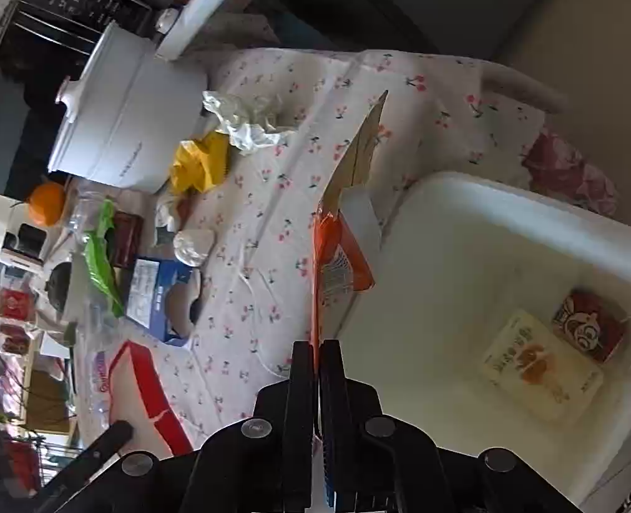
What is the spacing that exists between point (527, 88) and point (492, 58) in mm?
292

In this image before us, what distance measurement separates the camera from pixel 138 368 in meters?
0.231

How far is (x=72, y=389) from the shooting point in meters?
0.724

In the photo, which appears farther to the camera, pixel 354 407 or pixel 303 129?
pixel 303 129

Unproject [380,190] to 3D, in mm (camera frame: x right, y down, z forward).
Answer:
(43, -43, 251)

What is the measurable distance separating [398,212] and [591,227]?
13.6 cm

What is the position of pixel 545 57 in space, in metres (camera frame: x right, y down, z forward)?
(0.355, -0.306, 0.457)

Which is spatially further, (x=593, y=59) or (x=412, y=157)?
(x=593, y=59)

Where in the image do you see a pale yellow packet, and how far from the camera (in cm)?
(541, 373), 38.5 cm

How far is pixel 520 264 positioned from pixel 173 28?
512 millimetres

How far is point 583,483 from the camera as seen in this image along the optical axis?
12.46 inches

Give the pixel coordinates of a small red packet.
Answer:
(591, 326)

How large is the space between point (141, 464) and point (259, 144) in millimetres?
299

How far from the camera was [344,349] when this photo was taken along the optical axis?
0.977 ft

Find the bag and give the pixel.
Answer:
[337, 260]

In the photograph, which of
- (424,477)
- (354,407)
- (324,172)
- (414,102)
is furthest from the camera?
(324,172)

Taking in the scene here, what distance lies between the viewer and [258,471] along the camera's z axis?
0.244 ft

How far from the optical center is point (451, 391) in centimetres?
44.4

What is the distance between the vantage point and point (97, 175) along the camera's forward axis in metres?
0.459

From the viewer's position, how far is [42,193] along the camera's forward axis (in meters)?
0.540
